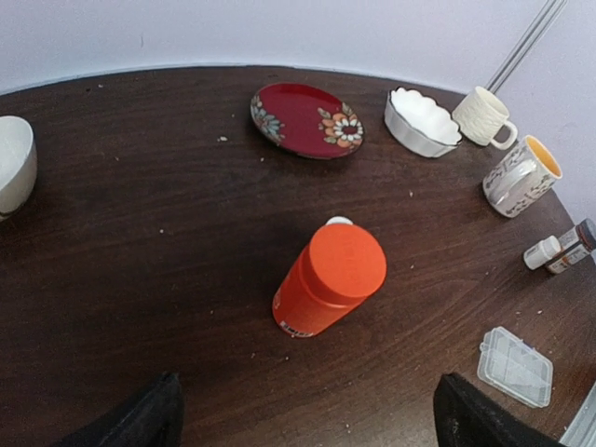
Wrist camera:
If the small white bottle at (547, 249) and the orange bottle at (340, 269) swapped places, would the small white bottle at (547, 249) end up farther right in the picture?
no
Is it false that the orange bottle at (340, 269) is closer to the camera than the small white bottle at (547, 249)?
no
After the wrist spins the camera half a turn around its viewing axis, where would the orange bottle at (340, 269) be relative to the small white bottle at (547, 249): left or right?
right
